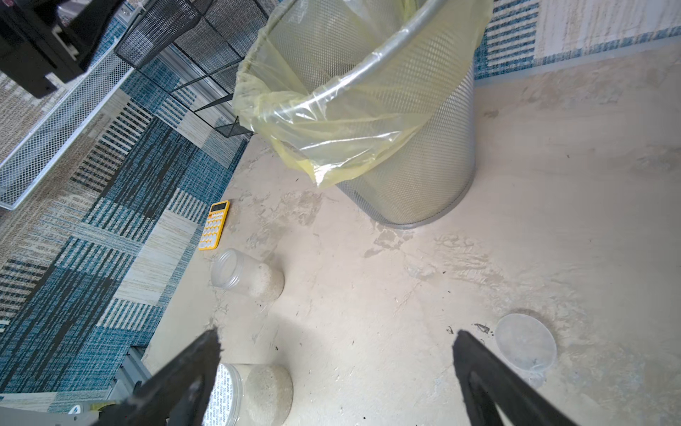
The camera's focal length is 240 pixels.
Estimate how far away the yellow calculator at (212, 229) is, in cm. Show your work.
Actual size ≈ 14.1 cm
Endpoints: (206, 249), (222, 201)
Apparent size = √((222 − 206)² + (249 − 201)²) = 51 px
Distance = focal length × actual size ÷ apparent size = 240 × 14.1 ÷ 51 = 66.4 cm
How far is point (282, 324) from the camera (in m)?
0.451
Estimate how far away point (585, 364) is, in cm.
24.2
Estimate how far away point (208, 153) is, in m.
0.823
